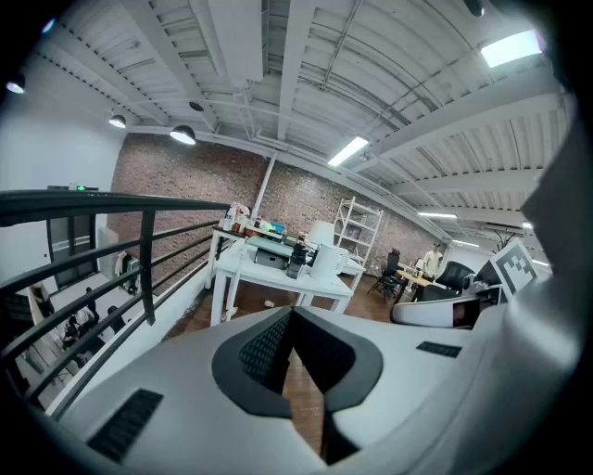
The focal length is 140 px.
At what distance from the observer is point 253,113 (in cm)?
231.2

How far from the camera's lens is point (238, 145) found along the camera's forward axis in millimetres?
3072

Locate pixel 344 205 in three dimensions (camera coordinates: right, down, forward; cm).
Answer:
(142.8, -84.9, 382.0)

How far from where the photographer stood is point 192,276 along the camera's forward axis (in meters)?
1.234

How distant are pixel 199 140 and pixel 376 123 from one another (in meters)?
4.086

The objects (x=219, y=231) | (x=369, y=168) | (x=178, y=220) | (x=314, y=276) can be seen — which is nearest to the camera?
(x=314, y=276)

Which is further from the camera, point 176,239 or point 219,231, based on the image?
point 176,239

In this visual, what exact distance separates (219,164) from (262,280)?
3585mm

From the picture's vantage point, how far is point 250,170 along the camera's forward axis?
3.268m

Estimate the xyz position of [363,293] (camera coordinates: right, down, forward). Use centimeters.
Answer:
(153.8, 130.2, 277.6)

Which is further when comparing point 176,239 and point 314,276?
point 176,239

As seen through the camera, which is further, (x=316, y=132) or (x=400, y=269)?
(x=400, y=269)

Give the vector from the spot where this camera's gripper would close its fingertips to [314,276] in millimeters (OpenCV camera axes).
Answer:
(116, 204, 720)

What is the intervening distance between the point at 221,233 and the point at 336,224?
129.02 inches

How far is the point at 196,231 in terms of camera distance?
10.421 feet

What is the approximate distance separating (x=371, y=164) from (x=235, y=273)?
3.331m

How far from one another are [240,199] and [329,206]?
7.890ft

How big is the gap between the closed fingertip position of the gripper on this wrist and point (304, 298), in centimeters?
161.1

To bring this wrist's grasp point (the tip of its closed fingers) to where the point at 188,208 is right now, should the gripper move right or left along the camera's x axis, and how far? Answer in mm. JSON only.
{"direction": "left", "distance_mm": 780}

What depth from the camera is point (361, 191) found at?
3.892 meters

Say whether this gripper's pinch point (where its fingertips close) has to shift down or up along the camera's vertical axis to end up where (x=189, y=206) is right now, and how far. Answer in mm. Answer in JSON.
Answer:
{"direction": "up", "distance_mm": 264}

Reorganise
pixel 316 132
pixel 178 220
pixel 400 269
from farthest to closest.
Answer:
pixel 400 269 → pixel 178 220 → pixel 316 132

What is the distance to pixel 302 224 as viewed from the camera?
12.371 feet

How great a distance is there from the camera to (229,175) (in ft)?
10.415

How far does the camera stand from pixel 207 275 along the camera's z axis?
4.452 ft

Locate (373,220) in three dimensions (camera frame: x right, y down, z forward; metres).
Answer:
(2.501, -0.464, 4.028)

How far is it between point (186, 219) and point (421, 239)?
827.4 centimetres
